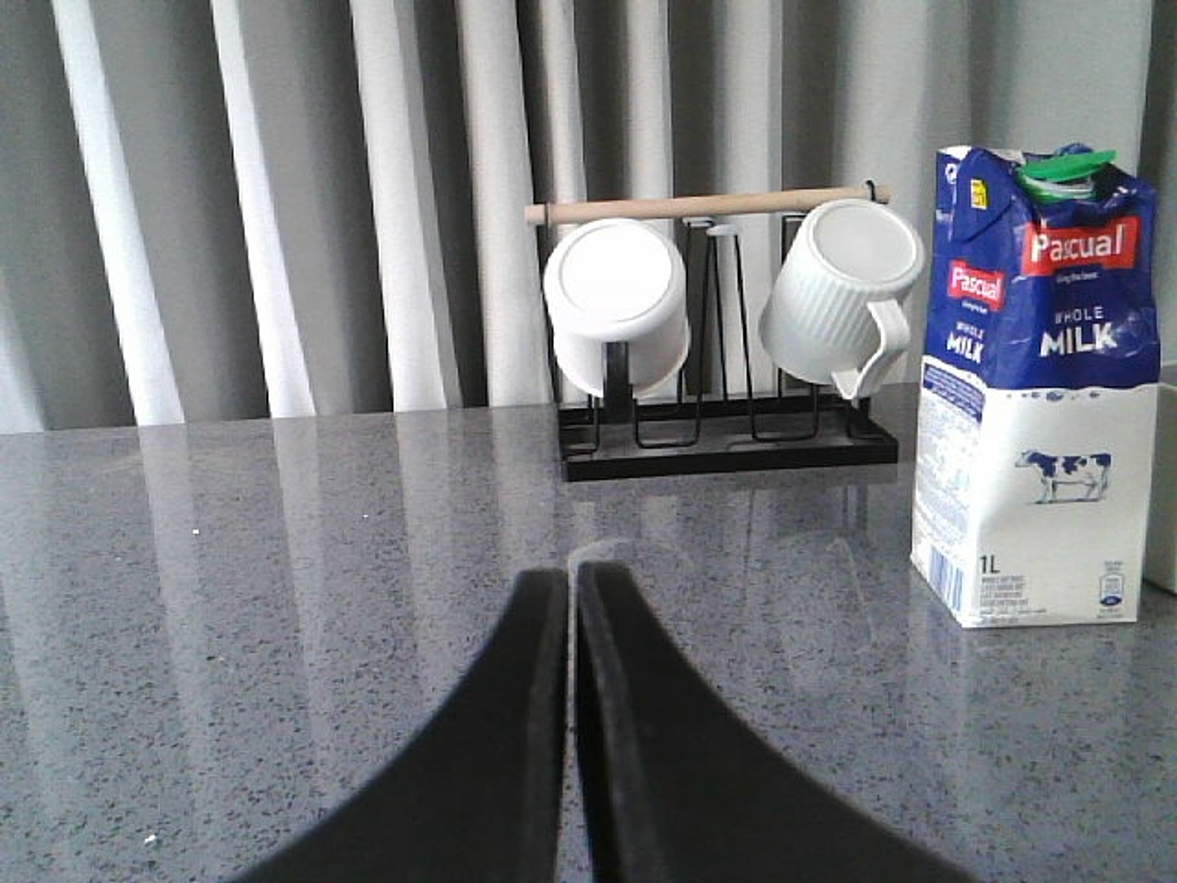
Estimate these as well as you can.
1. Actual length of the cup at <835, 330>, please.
About 11.8 cm
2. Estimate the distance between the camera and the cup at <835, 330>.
About 55.3 cm
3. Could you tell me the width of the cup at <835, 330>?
About 8.3 cm
